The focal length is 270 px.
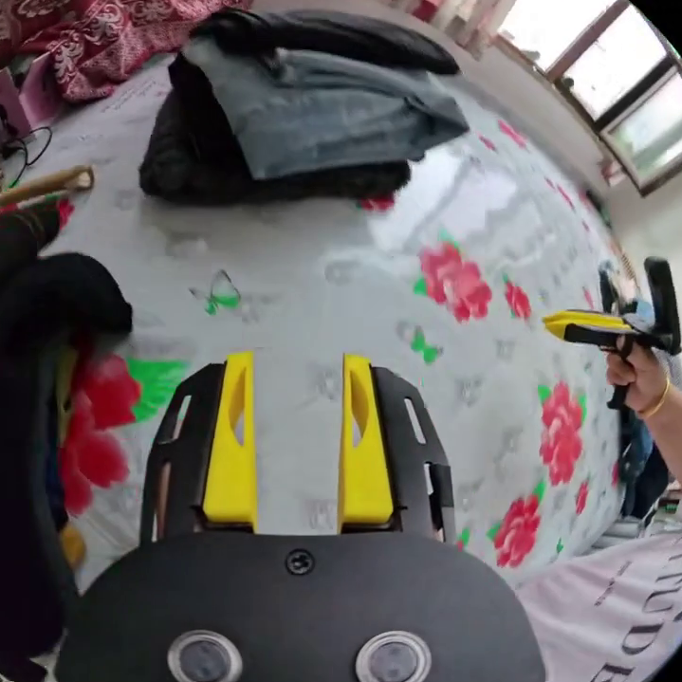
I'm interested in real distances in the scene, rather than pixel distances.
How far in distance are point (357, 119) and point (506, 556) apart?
0.725 m

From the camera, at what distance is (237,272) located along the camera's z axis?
316 millimetres

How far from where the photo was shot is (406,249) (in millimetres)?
430

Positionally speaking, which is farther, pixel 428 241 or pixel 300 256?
pixel 428 241

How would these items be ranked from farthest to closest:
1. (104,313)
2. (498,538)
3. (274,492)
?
(498,538)
(274,492)
(104,313)

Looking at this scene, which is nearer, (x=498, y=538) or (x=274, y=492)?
(x=274, y=492)

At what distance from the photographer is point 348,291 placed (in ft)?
1.197

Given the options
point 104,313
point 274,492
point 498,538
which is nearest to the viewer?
point 104,313

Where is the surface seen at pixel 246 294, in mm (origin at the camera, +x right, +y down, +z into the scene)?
(-116, -59, 312)

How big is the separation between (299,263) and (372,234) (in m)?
0.141

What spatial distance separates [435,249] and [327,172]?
0.231m

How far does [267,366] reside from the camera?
0.974 ft

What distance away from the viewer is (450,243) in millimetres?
481

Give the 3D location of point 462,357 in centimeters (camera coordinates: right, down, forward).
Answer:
(19.5, 2.4, 40.7)

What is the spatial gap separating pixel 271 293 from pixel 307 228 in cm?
12.5

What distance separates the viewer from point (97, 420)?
20.6cm

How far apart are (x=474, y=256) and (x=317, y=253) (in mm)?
337

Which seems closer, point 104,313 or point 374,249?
point 104,313

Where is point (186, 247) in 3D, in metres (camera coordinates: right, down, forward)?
(-0.200, -0.127, 0.301)

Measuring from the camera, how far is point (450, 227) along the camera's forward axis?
19.64 inches

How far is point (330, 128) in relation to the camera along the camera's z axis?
259 mm

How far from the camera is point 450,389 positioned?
381 mm

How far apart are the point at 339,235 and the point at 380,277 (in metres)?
0.089
